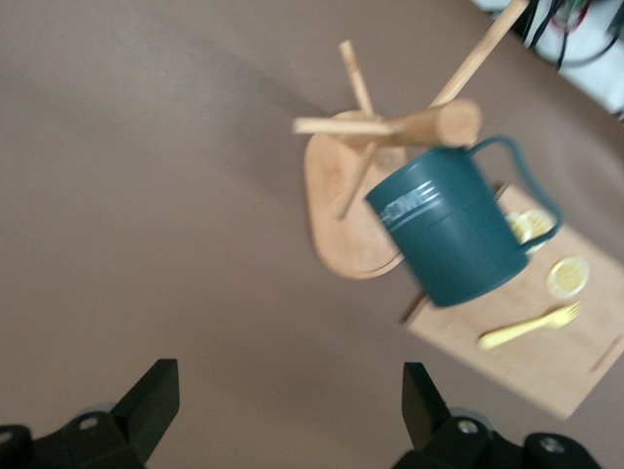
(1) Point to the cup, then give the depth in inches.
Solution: (455, 231), 9.2 in
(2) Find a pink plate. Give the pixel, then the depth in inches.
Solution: This photo doesn't show any pink plate.
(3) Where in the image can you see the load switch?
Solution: I'd need a view that shows the load switch, and this one doesn't.
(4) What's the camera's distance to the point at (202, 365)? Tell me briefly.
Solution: Somewhere near 20.9 in.
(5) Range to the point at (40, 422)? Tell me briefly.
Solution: The depth is 20.6 in.
